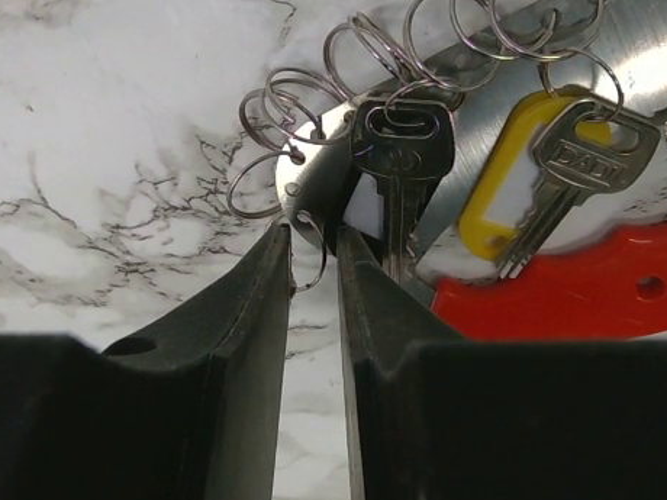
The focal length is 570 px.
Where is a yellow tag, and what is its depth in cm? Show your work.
Pixel: (499, 205)
Opposite edges: (489, 159), (535, 181)
Size in the image = √((535 - 489)² + (181 - 159)²) = 51 px
Actual size ≈ 1.2 cm
Distance = focal length · actual size / size in the image = 570 · 1.2 / 51 = 13.4 cm
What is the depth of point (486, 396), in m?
0.03
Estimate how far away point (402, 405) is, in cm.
3.7
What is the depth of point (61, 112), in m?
0.17
